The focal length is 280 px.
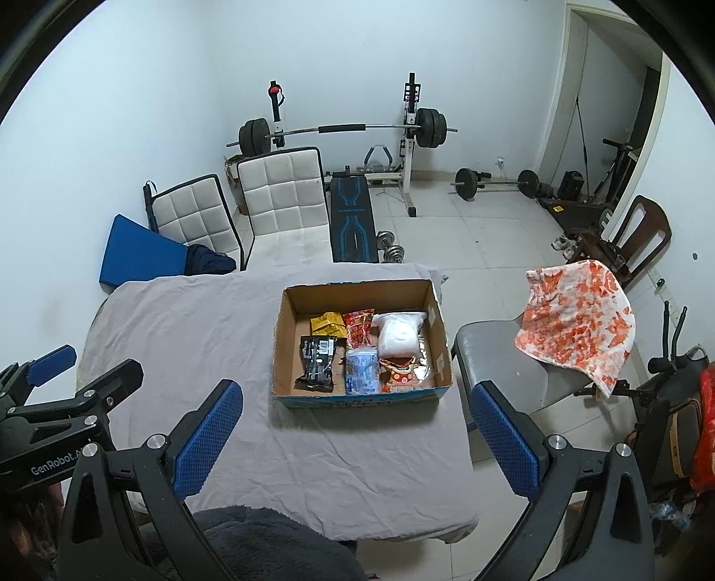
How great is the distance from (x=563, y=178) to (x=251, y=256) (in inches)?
125.39

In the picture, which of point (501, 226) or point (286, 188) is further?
point (501, 226)

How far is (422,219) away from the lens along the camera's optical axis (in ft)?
6.624

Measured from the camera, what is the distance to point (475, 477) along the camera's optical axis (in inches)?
16.99

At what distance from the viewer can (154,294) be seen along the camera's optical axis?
0.723 metres

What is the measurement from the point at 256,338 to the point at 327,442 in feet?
0.998

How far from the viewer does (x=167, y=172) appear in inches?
42.69

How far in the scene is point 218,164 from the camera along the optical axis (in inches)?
66.87

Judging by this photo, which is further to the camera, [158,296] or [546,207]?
[546,207]

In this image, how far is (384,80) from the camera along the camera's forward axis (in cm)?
154.3

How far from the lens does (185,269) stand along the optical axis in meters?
1.097

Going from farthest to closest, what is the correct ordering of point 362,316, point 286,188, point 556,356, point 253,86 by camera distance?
point 253,86 → point 286,188 → point 556,356 → point 362,316

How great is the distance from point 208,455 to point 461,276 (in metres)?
1.773

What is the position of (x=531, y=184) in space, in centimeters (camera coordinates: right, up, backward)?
(179.4, 122.4, -218.4)

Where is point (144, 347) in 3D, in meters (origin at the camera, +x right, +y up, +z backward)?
(-0.614, -0.125, -0.619)

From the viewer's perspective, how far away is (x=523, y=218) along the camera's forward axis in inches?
81.43

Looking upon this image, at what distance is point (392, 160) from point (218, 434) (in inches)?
96.48

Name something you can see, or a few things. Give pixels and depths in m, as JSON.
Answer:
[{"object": "grey chair", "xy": [501, 353], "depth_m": 0.899}, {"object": "white bag", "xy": [399, 336], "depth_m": 0.564}, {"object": "open cardboard box", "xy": [286, 340], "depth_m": 0.577}, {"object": "orange-and-white cloth", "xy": [579, 317], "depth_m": 0.690}, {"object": "grey-sheeted table", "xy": [188, 322], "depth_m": 0.667}]
